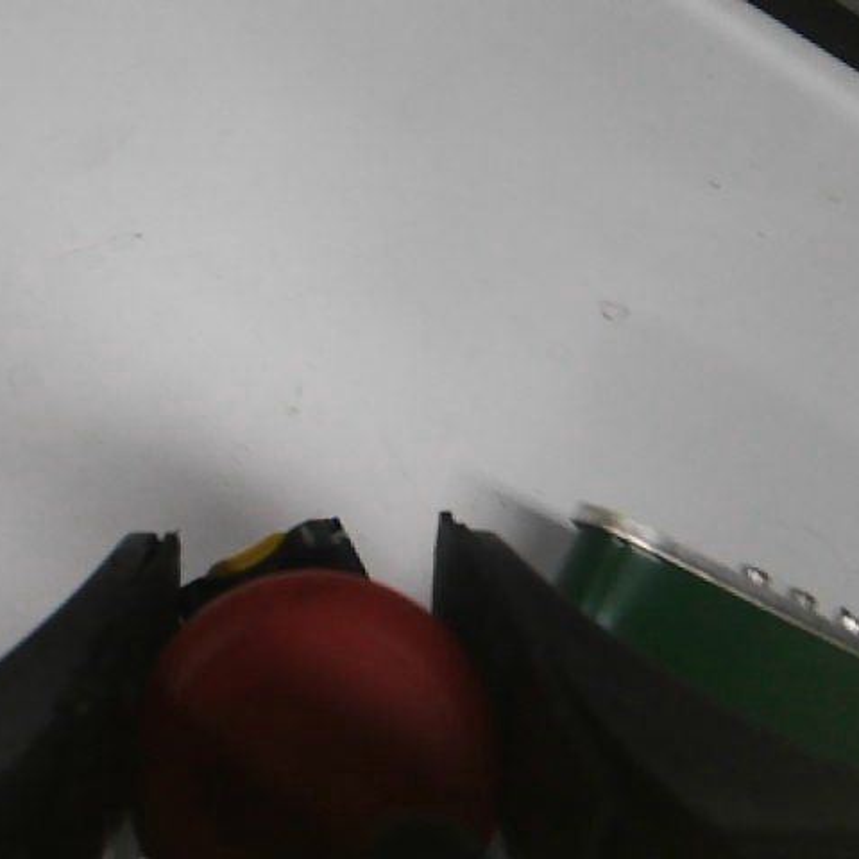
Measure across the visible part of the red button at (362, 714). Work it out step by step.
Actual size: about 3.8 cm
Edge pixels: (144, 714), (485, 714)
Size in the image = 485 - 144 = 341 px
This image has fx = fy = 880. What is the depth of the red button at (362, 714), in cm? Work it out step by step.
Depth = focal length * actual size / size in the image = 880 * 3.8 / 341 = 9.8 cm
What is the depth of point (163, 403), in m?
0.26
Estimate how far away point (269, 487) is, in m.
0.26
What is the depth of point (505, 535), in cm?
27.2
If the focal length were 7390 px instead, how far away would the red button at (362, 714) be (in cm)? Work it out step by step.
Depth = focal length * actual size / size in the image = 7390 * 3.8 / 341 = 82.4 cm
